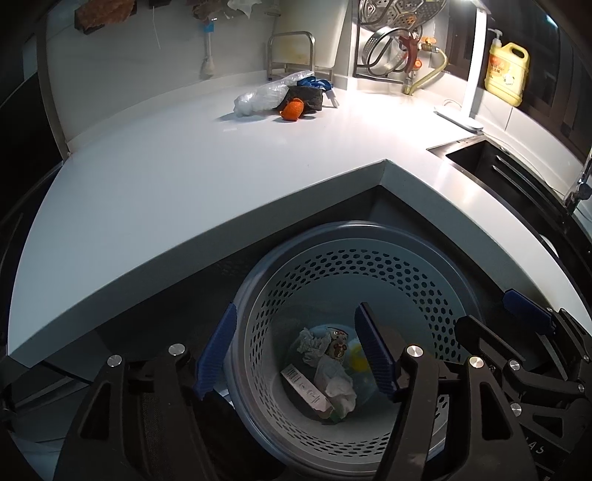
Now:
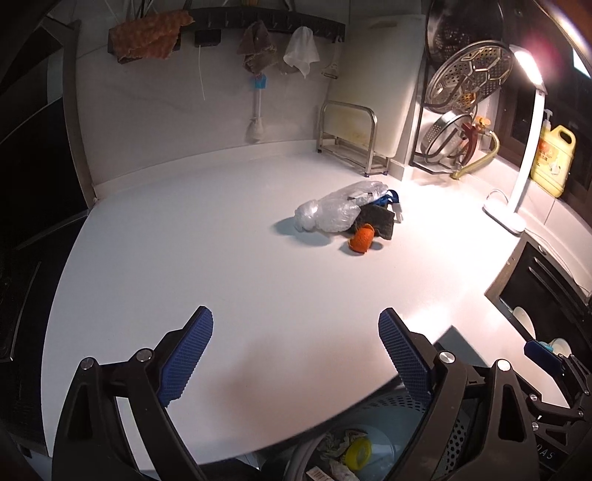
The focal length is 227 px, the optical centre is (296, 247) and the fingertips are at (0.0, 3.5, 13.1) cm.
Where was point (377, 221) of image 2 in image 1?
[307, 97]
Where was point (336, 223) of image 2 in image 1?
[267, 99]
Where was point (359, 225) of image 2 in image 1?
[289, 101]
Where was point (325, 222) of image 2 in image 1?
[258, 101]
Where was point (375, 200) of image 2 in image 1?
[301, 79]
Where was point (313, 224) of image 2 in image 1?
[250, 107]
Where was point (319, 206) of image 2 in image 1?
[254, 93]
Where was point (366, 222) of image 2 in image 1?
[295, 97]
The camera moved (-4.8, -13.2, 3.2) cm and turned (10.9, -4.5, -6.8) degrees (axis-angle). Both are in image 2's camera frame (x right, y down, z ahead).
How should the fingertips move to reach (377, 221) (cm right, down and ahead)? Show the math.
In image 1: (307, 97)
Lens distortion: too large to triangulate
Depth ~ 30.1 cm
Right of the camera ~ 11.4 cm
Down from the camera ~ -3.7 cm
Offset = (right, down, depth) - fingertips = (11.4, -3.7, 30.1) - (0.0, 3.5, 13.1) = (11.4, -7.2, 17.0) cm
Would closing now pinch that exact spot? no
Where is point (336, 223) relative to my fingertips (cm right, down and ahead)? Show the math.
In image 1: (267, 99)
Lens distortion: too large to triangulate
Depth ~ 28.7 cm
Right of the camera ~ 5.2 cm
Down from the camera ~ -3.1 cm
Offset = (right, down, depth) - fingertips = (5.2, -3.1, 28.7) - (0.0, 3.5, 13.1) = (5.2, -6.6, 15.6) cm
Would closing now pinch that exact spot? no
